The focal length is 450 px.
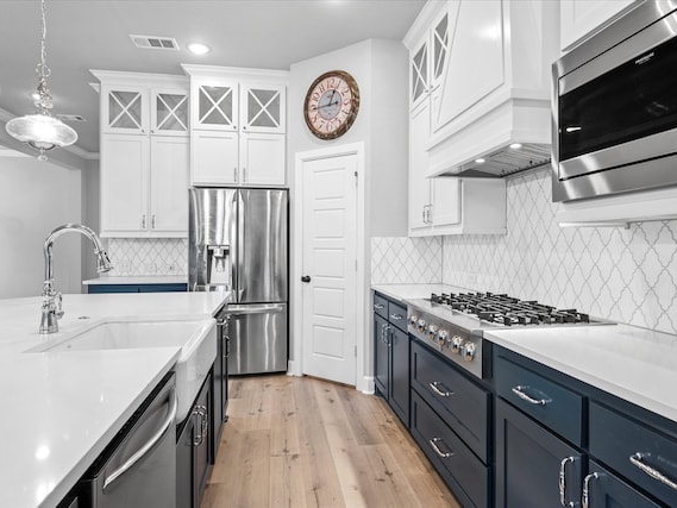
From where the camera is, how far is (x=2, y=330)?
1.63 m

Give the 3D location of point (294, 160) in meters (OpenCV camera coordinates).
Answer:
(-0.41, -0.88, 4.18)

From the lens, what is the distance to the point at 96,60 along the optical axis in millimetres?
4155

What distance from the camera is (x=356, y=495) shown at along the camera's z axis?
2.17 meters

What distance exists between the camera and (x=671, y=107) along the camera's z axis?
113 cm

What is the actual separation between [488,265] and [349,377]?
1590 millimetres

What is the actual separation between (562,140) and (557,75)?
237 mm

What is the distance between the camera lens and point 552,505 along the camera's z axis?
4.24 ft

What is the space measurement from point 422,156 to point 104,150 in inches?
125

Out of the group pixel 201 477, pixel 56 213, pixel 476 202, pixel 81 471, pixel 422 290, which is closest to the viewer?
pixel 81 471

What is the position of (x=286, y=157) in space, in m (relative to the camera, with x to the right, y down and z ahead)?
(-0.51, -0.94, 4.39)

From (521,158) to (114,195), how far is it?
3893 mm

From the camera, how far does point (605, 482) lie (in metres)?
1.08

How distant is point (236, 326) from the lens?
4.13 meters

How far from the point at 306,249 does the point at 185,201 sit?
56.9 inches

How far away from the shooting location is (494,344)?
5.38 feet

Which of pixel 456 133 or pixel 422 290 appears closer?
pixel 456 133

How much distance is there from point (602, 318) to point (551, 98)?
3.16ft

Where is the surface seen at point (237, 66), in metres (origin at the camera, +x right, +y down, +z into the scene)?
(-0.96, -1.78, 4.27)

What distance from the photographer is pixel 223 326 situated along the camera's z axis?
8.58ft

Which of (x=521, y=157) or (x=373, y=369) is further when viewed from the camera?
(x=373, y=369)

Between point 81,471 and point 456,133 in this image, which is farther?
point 456,133

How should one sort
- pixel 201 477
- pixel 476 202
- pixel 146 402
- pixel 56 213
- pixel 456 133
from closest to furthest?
1. pixel 146 402
2. pixel 201 477
3. pixel 456 133
4. pixel 476 202
5. pixel 56 213
